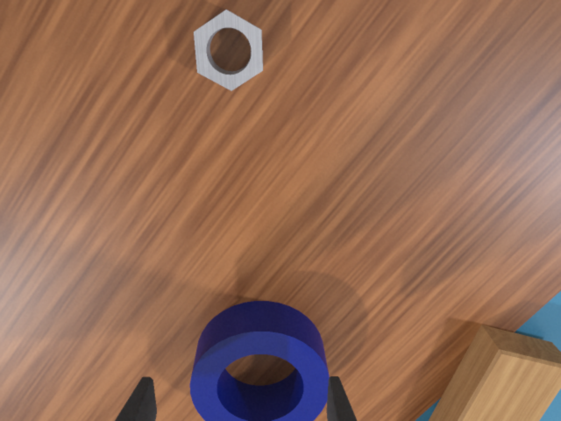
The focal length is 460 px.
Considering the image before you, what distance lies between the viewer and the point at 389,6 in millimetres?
140

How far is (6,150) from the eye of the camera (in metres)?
0.152

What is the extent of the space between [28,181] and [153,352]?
0.080 meters

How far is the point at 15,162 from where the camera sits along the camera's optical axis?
6.06 inches

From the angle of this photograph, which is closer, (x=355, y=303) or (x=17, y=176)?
(x=17, y=176)

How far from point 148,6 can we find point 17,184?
2.94 inches

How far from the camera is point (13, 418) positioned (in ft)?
0.641

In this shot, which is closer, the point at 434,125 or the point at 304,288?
the point at 434,125

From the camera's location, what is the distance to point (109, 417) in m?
0.197

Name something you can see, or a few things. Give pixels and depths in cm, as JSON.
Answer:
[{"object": "nut", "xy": [206, 57], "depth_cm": 13.4}]

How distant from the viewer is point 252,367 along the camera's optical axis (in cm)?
19.0

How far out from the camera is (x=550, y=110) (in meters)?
0.154

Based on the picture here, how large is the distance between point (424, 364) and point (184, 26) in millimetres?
158

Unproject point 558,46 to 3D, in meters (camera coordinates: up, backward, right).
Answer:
(0.052, -0.146, 0.088)

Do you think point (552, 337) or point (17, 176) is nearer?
point (17, 176)

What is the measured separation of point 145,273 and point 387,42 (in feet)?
0.379

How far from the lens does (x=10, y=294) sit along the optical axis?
0.567 ft

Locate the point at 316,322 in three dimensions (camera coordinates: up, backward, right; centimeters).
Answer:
(-4.4, -18.3, 1.4)
